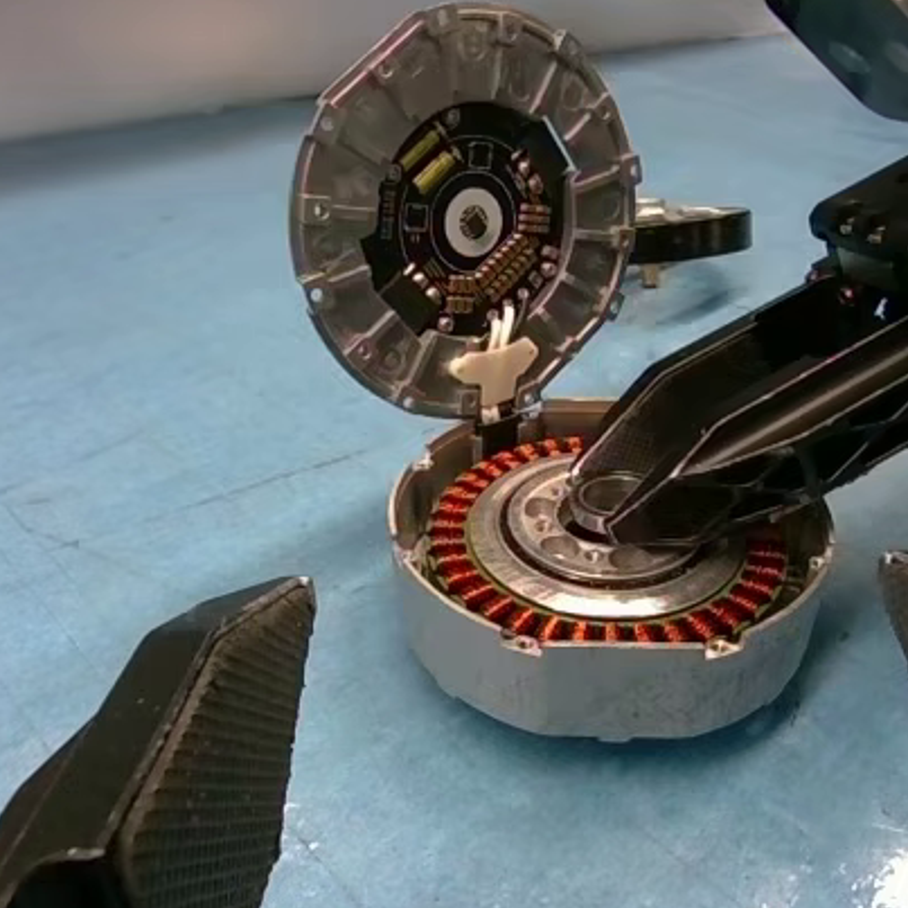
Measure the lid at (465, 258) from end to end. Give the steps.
Physical span ≈ 8.8 cm
Endpoints: (465, 5), (465, 415)
Span in the image = 415 - 5 = 410 px
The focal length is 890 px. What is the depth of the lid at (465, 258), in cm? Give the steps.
Depth = focal length × physical span / span in the image = 890 × 8.8 / 410 = 19.1 cm
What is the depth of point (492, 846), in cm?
16.3
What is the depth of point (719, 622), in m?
0.17
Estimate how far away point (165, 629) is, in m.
0.09
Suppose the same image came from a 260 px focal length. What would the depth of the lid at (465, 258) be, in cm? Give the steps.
Depth = focal length × physical span / span in the image = 260 × 8.8 / 410 = 5.6 cm
